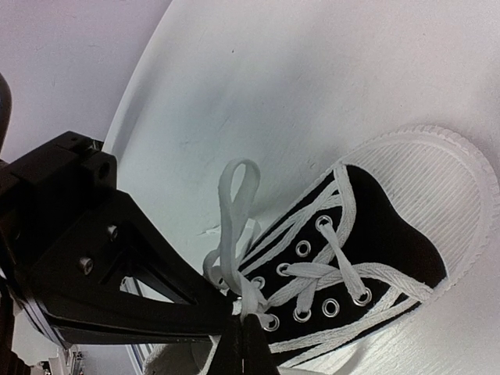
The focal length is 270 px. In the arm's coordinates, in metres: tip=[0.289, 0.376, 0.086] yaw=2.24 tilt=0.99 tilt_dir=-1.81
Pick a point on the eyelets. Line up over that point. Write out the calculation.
Eyelets: at (302, 314)
Spot straight below the gripper: (294, 309)
Error right in the picture ≈ 0.004 m
Error up in the picture ≈ -0.003 m
Picture right, in the arm's axes = (cos(yaw), sin(yaw)) = (cos(2.24), sin(2.24)) = (-0.620, 0.784)
Picture up, in the arm's axes = (-sin(yaw), cos(yaw)) = (-0.784, -0.620)
Move = error right · picture right + error up · picture up = 0.004 · (-0.620, 0.784) + (-0.003) · (-0.784, -0.620) = (0.000, 0.005) m
Target = tip + move = (0.289, 0.376) + (0.000, 0.005) = (0.289, 0.381) m
Distance to move = √(0.000² + 0.005²) = 0.005 m
Lined up to begin with (within 0.02 m)? 0.005 < 0.02, so yes
